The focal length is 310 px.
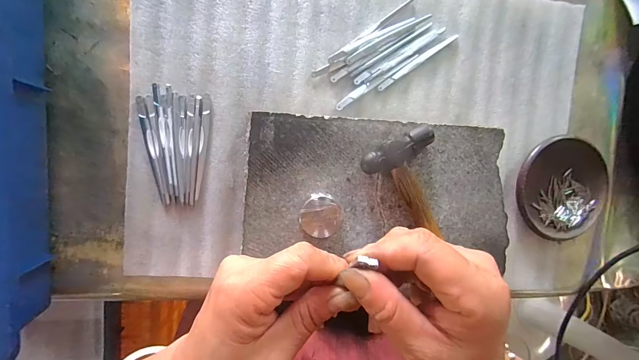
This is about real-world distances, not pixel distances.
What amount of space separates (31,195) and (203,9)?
21.7cm

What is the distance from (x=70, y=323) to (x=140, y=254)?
0.42m

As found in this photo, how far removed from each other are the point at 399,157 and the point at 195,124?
0.631ft

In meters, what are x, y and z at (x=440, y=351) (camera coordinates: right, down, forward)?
(0.061, 0.086, 0.157)

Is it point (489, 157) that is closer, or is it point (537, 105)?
point (489, 157)

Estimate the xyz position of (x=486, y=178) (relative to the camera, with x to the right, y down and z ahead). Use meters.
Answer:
(0.154, -0.001, 0.287)

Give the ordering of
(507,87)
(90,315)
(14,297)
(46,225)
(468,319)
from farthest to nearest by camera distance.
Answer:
(90,315), (507,87), (46,225), (14,297), (468,319)

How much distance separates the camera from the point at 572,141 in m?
0.34

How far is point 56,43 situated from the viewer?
0.915 ft

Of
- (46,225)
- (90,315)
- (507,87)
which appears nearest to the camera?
(46,225)

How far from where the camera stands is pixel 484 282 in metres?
0.15

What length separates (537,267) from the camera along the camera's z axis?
1.190 ft

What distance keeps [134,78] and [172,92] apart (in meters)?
0.04

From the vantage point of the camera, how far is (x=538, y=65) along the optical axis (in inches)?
13.73

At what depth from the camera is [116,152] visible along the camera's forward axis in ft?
0.96

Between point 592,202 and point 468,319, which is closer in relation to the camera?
point 468,319

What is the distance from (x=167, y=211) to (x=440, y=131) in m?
0.27

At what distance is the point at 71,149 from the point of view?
0.29 meters

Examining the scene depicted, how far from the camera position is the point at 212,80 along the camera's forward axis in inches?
11.73

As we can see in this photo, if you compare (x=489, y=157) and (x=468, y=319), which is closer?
(x=468, y=319)

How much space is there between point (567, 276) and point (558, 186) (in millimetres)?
111

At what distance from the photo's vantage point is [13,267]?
231 mm

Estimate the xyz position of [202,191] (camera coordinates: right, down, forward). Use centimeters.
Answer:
(-11.4, 1.1, 30.5)
